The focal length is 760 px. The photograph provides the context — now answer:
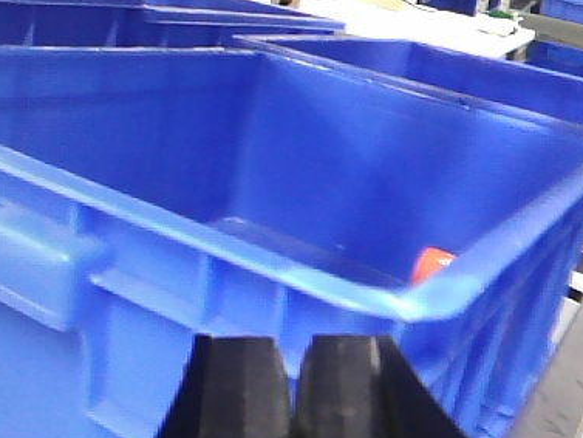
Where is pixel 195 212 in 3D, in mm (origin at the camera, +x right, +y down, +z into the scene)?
(-82, -5, 654)

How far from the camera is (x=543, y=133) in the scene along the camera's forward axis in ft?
1.837

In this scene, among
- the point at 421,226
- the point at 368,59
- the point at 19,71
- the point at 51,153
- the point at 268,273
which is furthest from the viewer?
the point at 368,59

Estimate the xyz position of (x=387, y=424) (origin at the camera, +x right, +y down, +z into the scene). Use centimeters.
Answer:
(1.1, 2.4, 9.1)

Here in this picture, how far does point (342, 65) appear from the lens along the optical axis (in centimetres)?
63.7

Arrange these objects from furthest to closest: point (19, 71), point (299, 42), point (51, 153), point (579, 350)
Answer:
point (299, 42), point (579, 350), point (51, 153), point (19, 71)

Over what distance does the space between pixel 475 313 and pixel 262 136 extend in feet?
1.405

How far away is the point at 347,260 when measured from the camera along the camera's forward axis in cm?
65.4

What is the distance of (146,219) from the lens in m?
0.220

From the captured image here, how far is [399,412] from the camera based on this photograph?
3.54 inches

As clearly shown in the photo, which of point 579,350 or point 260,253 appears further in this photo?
point 579,350

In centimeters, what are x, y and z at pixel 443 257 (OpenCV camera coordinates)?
(11.7, 3.0, 59.4)

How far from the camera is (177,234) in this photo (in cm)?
21.5

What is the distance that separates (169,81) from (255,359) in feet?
1.608

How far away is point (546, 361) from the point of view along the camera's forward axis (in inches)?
21.12

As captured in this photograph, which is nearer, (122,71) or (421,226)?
(122,71)

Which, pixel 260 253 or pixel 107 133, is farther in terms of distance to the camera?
pixel 107 133

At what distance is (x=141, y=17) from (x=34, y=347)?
531 mm

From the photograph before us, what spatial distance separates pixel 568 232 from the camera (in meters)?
0.428

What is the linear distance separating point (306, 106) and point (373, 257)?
0.141 m

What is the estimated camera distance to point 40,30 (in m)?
0.656

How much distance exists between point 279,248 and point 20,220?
0.421 meters

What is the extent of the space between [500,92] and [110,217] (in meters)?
0.856
